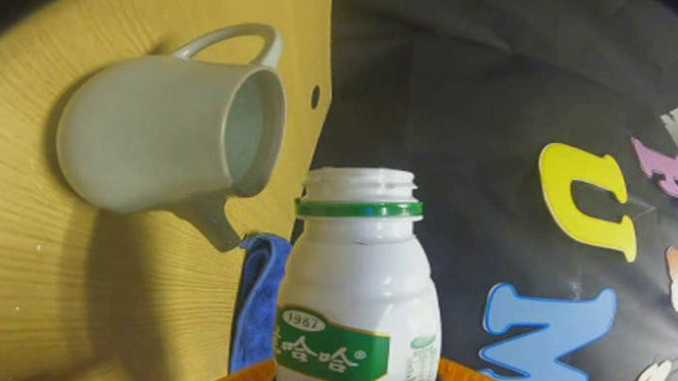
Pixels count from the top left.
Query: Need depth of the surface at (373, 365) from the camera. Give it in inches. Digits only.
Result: 2.9
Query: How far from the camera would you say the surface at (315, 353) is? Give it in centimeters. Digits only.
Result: 7.7
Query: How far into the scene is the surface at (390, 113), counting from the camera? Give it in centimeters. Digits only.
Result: 63.2
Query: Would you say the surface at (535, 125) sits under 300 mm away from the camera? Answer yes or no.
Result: No
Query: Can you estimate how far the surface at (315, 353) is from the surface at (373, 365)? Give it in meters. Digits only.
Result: 0.019
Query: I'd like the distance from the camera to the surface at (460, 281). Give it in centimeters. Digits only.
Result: 46.5
